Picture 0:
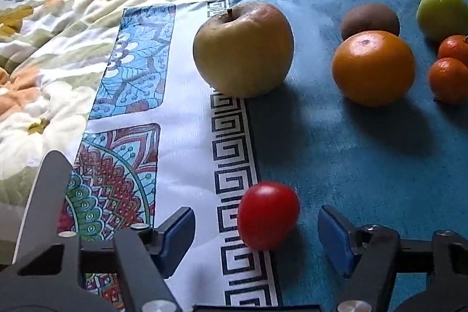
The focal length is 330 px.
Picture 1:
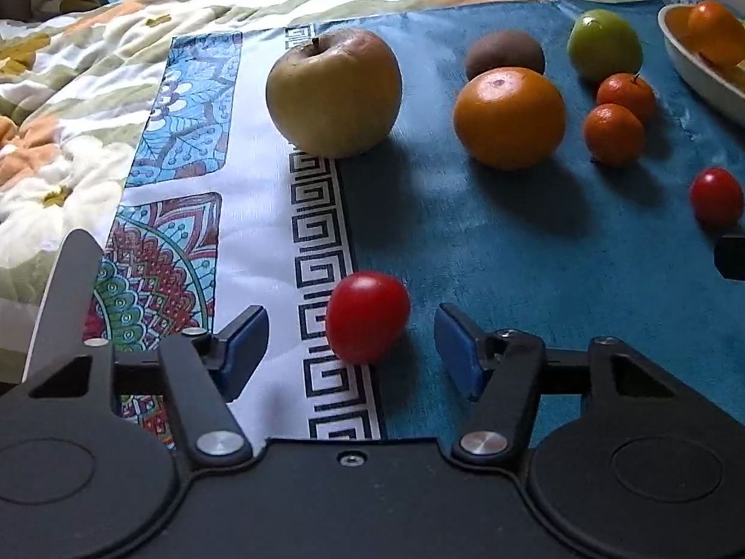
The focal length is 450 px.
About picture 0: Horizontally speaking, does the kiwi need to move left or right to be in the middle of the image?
left
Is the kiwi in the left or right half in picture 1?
right
